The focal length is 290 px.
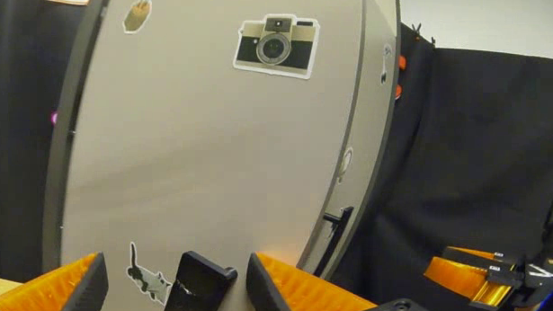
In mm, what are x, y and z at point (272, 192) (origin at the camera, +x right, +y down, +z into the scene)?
(-1, 21, 143)

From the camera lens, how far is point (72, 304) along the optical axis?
7.4 cm

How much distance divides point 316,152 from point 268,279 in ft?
0.228

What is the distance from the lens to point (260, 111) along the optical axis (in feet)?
0.475

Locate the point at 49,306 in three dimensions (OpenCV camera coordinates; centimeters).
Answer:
(-7.6, 6.8, 6.8)

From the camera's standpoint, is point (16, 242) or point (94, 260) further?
point (16, 242)

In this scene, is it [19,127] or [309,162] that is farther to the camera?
[19,127]

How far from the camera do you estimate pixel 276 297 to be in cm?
10.7

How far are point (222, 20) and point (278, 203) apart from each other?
122mm

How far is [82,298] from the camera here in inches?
3.26

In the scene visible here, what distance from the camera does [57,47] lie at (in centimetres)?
52.5

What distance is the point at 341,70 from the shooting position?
0.128m

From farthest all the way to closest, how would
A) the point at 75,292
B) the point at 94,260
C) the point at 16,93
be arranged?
the point at 16,93 → the point at 94,260 → the point at 75,292

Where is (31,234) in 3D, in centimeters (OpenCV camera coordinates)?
(-61.6, 26.5, 53.1)

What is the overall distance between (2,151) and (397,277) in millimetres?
1158

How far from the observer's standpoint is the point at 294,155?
138mm

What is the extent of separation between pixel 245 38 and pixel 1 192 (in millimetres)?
750

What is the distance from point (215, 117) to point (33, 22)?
0.735m

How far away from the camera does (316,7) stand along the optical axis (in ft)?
0.428

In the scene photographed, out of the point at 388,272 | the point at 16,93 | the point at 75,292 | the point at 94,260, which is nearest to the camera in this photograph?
the point at 75,292

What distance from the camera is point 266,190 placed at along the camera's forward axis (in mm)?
144

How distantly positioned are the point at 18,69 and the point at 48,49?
0.101 m

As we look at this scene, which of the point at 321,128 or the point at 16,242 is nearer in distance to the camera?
the point at 321,128
